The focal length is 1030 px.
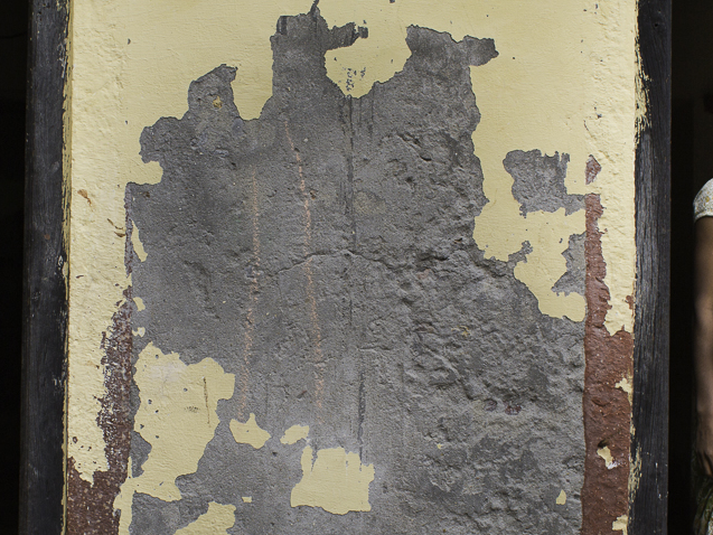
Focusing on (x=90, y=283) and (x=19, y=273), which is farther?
(x=19, y=273)

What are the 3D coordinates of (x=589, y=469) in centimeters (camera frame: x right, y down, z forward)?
(54, 47, 242)

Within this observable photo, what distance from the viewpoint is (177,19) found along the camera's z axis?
2.38 m

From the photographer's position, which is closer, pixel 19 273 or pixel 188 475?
pixel 188 475

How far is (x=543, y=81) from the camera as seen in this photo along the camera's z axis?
2.44 metres

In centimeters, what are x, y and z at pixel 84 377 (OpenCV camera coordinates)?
(-63, 25, 232)

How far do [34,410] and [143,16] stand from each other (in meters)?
0.95

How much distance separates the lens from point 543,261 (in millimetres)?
2415

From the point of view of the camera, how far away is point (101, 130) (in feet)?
7.73

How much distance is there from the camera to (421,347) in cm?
239

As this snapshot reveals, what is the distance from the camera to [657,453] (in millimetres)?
2490

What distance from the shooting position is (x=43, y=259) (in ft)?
7.76

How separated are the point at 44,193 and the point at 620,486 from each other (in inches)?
59.3

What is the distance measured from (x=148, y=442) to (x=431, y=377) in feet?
2.20

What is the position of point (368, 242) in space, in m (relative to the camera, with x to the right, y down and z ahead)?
(0.03, -0.06, 2.39)

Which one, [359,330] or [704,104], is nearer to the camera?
[359,330]

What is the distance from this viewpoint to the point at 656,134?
2535 millimetres

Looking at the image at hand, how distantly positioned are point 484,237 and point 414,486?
60cm

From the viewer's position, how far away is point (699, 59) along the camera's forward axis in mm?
5718

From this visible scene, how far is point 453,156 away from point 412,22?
1.06 ft

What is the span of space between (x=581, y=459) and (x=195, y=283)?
3.22 ft
